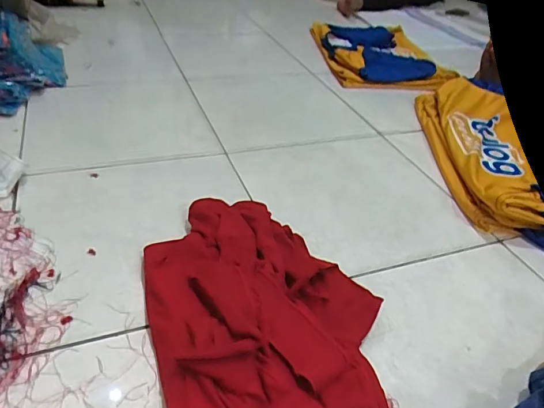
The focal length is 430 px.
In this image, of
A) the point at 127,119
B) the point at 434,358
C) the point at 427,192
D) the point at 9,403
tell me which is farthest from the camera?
the point at 127,119

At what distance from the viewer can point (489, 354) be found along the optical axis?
56.7 cm

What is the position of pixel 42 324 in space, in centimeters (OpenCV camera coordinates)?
(-29.5, 15.5, 55.6)

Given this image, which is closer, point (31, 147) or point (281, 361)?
point (281, 361)

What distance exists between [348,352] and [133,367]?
0.263m

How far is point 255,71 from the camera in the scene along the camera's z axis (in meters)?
1.118

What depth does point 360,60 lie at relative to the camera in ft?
3.608

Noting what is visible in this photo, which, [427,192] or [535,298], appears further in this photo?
[427,192]

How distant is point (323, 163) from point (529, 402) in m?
0.527

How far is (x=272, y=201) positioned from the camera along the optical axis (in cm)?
75.7

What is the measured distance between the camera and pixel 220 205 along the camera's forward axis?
0.727 meters

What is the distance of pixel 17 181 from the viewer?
2.576 ft

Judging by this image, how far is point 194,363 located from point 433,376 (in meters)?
0.296

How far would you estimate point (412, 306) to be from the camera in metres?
0.614

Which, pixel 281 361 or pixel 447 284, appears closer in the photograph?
pixel 281 361

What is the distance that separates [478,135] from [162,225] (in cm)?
66.0

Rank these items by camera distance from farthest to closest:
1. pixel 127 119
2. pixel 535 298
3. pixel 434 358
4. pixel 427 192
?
pixel 127 119 → pixel 427 192 → pixel 535 298 → pixel 434 358

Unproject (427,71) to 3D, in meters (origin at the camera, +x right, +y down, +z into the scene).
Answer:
(0.397, -0.339, 1.107)

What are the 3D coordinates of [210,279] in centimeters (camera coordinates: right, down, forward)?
(-8.1, 10.0, 57.2)

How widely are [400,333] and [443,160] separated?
41.5 cm

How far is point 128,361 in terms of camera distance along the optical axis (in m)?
0.535

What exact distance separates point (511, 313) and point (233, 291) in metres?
0.398

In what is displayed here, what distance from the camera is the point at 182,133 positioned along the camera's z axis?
1.063 meters
